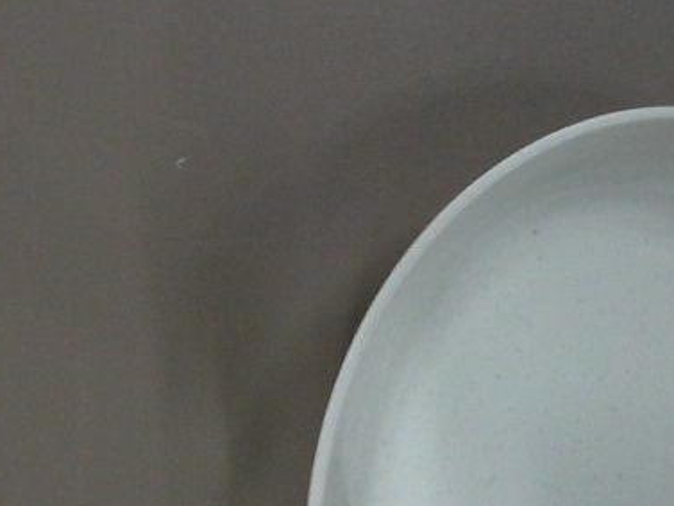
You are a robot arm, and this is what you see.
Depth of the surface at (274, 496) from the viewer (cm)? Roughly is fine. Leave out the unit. 21
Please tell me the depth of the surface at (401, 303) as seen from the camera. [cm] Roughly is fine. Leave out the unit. 20
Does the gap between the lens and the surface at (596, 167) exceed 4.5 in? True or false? True
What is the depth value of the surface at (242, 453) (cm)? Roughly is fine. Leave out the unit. 20
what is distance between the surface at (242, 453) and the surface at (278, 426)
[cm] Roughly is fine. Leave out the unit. 1
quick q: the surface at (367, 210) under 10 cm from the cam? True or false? False
